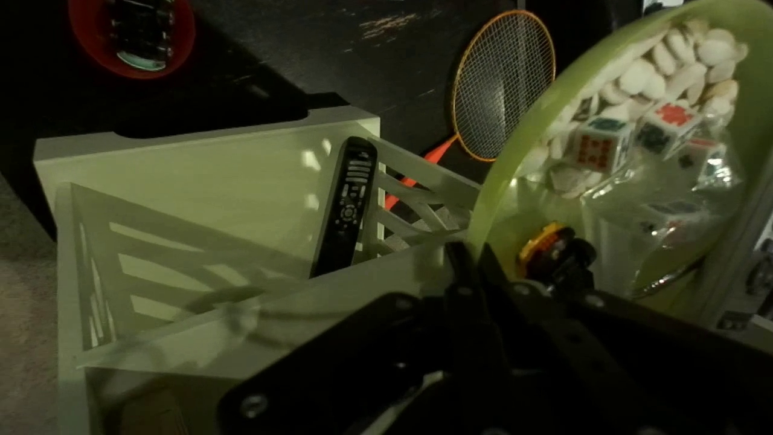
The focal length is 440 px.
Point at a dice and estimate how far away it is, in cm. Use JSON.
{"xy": [596, 153], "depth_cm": 16.2}
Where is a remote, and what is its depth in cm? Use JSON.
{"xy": [358, 157], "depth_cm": 62.3}
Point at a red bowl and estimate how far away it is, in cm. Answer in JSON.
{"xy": [98, 37], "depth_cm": 49.2}
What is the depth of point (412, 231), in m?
0.594
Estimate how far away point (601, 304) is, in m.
0.117
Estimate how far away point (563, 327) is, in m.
0.102
